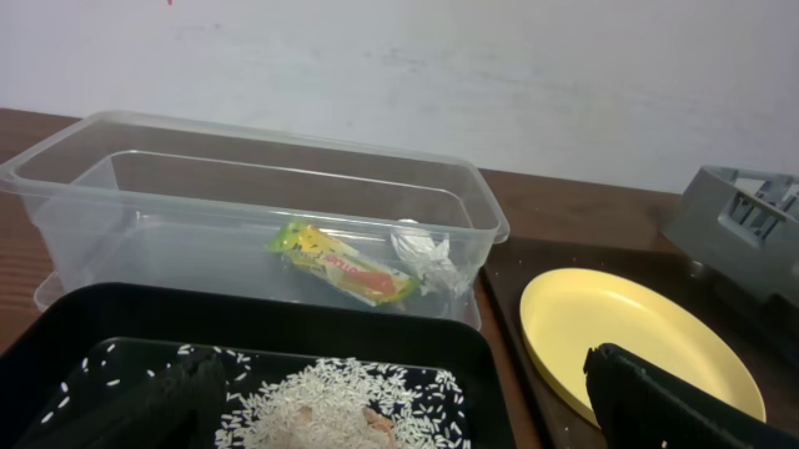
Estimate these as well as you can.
the yellow plate seen at (587, 309) left-right relation to gripper: right
nearer jaws the black tray seen at (145, 318) vs the snack wrapper seen at (320, 255): the snack wrapper
axial distance tip to the yellow plate seen at (587, 309): 23.5 centimetres
